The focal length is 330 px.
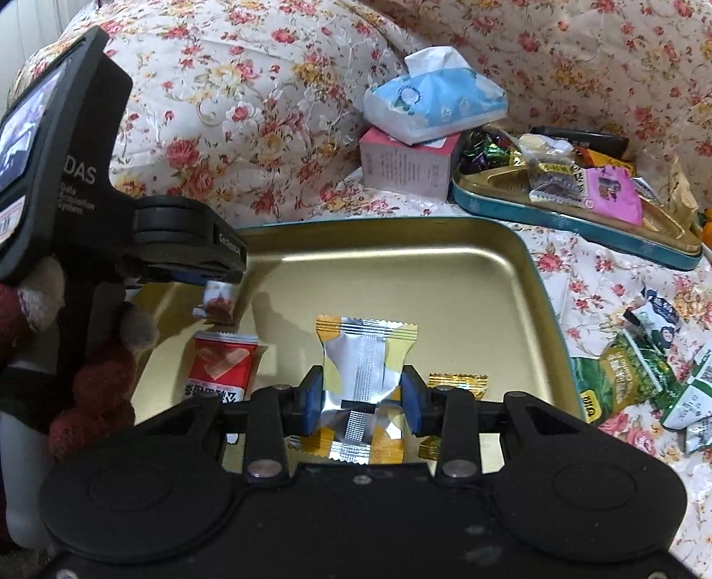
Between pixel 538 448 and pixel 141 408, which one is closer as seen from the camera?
pixel 538 448

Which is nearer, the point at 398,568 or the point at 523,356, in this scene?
the point at 398,568

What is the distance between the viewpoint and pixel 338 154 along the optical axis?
36.0 centimetres

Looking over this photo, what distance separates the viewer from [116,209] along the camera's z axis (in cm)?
9.2

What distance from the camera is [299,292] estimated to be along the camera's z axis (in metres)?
0.256

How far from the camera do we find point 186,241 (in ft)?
0.368

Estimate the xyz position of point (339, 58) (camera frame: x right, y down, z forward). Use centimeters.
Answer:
(-2.7, -25.6, 29.7)

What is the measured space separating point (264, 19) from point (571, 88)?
14.55 inches

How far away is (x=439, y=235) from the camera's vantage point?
10.29 inches

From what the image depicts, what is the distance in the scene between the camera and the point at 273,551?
0.120ft

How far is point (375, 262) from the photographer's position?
271 millimetres

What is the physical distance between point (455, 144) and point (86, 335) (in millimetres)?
330

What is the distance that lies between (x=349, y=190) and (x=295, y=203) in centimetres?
6.3

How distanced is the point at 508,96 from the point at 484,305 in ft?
1.092

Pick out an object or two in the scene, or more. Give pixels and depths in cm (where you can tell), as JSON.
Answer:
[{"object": "dark red sleeve", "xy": [98, 392], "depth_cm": 9.3}, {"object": "pink box", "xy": [405, 169], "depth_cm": 32.3}, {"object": "tissue pack", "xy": [432, 103], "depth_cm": 28.0}, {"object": "red packet", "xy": [220, 370], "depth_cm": 19.6}, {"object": "gold candy", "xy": [460, 382]}]

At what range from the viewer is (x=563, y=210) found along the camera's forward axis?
25.8cm

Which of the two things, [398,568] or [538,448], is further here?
[538,448]

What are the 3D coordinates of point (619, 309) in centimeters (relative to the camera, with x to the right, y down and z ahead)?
(20.4, 1.4, 20.8)
